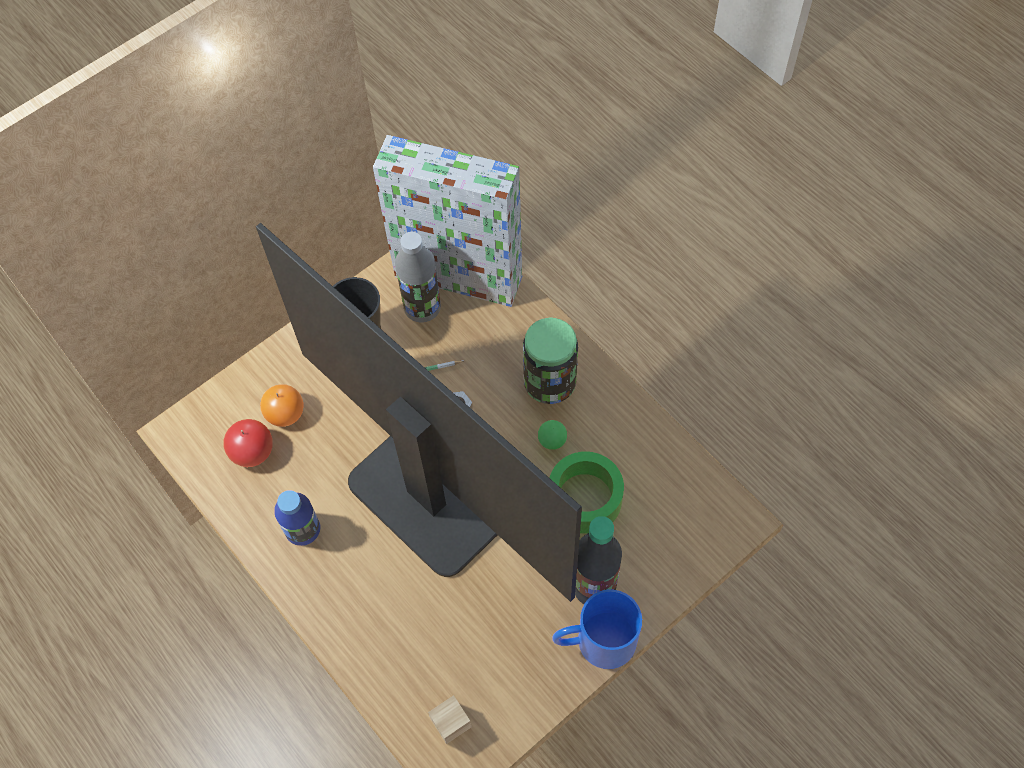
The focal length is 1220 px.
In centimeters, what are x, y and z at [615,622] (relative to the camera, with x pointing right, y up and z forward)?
(14.1, -32.4, 166.1)

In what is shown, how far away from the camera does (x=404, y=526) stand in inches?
67.87

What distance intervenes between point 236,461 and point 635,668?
3.601 feet

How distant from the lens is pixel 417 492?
1.699 m

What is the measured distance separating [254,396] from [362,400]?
0.231 meters

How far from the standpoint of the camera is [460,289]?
1893 millimetres

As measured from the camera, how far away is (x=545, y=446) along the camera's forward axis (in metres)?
1.762

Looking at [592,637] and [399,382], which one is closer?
[399,382]

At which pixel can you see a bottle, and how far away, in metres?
(417,279), 1.775 metres

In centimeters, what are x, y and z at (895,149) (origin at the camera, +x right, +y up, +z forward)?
(96.5, 59.0, 307.5)

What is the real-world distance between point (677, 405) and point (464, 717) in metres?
1.325

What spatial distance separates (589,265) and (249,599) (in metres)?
1.106

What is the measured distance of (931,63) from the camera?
3.199 metres

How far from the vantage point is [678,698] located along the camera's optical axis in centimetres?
246.7

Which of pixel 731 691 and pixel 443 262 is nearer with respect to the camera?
pixel 443 262

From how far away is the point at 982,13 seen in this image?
327.3 cm

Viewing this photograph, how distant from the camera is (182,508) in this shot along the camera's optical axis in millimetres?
2578

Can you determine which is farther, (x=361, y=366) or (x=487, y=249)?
(x=487, y=249)
